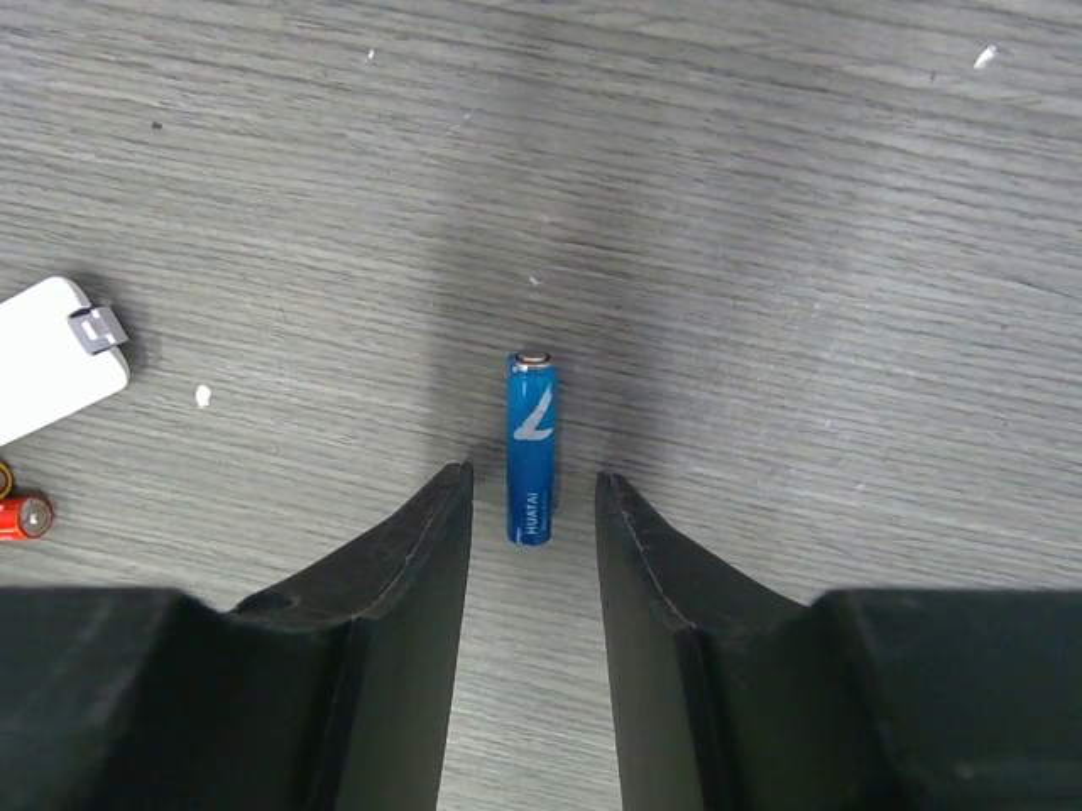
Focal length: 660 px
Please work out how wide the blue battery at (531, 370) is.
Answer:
0.4in
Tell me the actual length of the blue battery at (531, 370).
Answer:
1.7in
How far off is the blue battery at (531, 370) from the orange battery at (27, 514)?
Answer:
5.1in
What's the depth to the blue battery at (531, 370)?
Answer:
5.4in
